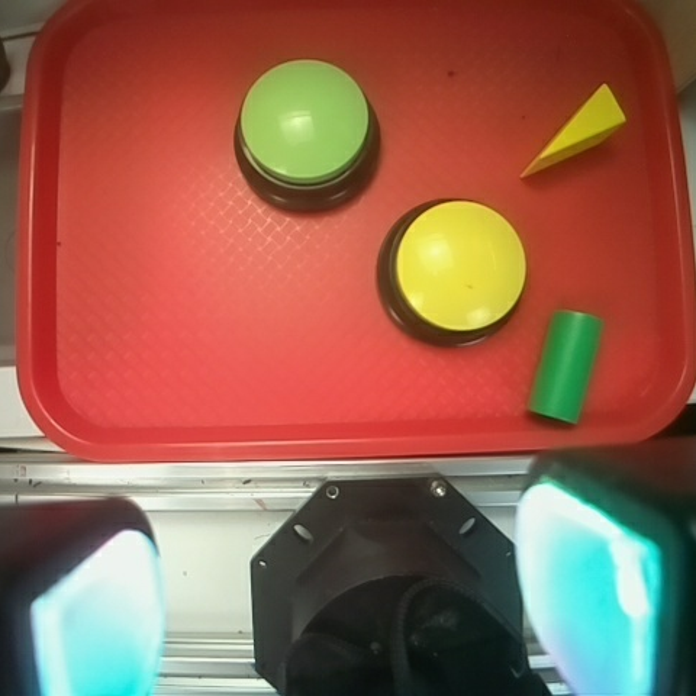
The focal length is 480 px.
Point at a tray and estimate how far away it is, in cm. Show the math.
Pixel: (166, 363)
Endpoints: (21, 231), (690, 231)
Apparent size = 690 - 21 = 669 px
Real size: about 41.1 cm
Distance from the camera = focal length * real size / apparent size = 480 * 41.1 / 669 = 29.5 cm
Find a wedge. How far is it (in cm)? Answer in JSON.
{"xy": [577, 131], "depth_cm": 27.1}
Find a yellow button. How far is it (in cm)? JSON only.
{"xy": [458, 267], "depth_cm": 25.8}
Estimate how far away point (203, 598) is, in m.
0.290
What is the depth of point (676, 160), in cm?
28.6
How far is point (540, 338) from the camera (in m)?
0.290
